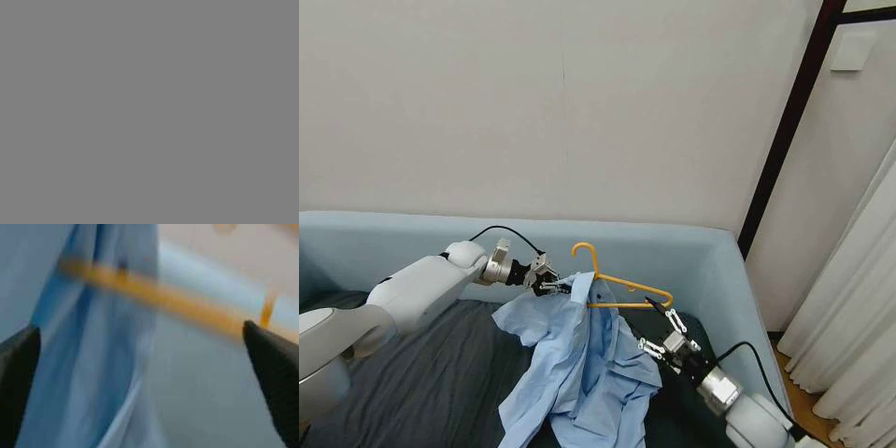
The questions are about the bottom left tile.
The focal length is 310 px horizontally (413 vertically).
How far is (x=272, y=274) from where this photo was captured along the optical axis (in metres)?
0.65

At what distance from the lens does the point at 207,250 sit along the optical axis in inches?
28.05

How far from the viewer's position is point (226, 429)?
23.08 inches

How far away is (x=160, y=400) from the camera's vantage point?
0.65 m

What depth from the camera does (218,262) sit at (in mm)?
701
